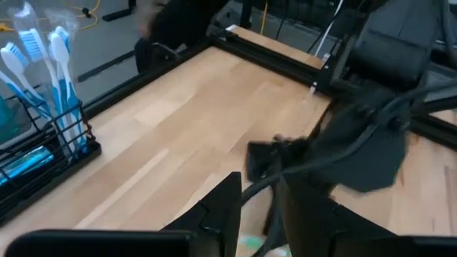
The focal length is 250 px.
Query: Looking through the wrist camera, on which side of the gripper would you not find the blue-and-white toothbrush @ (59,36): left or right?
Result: right
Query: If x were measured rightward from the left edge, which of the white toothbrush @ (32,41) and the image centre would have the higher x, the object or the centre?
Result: the centre
